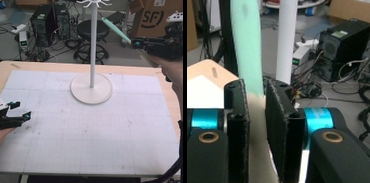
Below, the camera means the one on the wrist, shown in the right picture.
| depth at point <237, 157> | 75 millimeters. |
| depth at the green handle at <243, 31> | 144 millimeters. |
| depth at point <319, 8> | 3235 millimeters. |
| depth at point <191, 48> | 2188 millimeters. |
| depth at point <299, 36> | 2544 millimeters. |
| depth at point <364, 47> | 1859 millimeters. |
